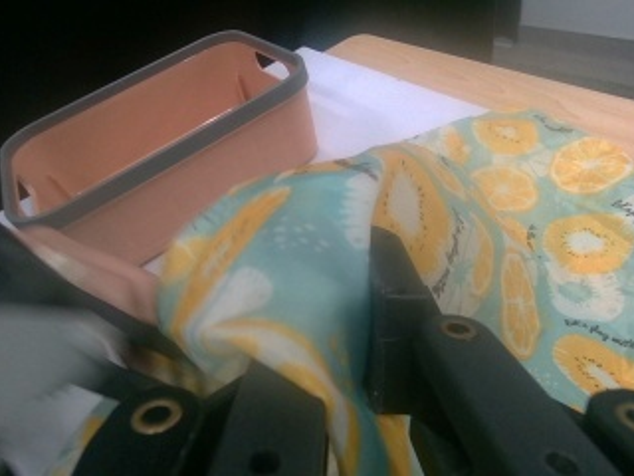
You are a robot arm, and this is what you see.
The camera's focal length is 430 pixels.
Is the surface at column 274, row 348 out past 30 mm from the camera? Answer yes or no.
yes
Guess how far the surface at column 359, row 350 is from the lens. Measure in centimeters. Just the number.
8
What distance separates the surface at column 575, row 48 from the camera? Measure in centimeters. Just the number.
156
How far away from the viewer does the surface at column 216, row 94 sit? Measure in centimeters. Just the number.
50
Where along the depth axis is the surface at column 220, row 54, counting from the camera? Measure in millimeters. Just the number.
480
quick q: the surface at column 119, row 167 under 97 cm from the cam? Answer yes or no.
yes
